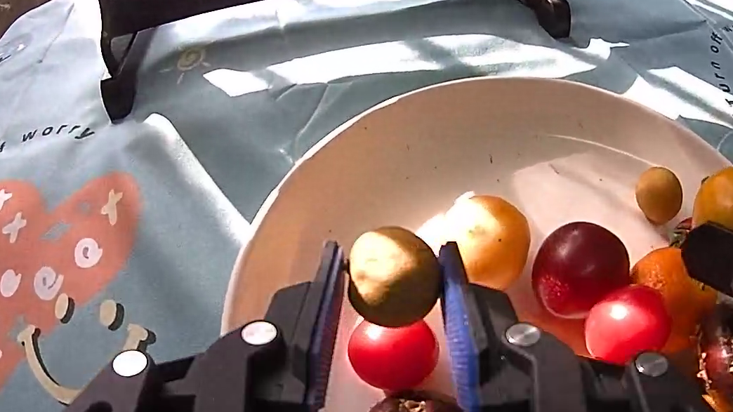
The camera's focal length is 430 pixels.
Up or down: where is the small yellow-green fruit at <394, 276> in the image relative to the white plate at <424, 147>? down
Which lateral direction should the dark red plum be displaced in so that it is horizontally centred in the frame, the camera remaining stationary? left
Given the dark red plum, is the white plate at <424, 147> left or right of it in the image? left
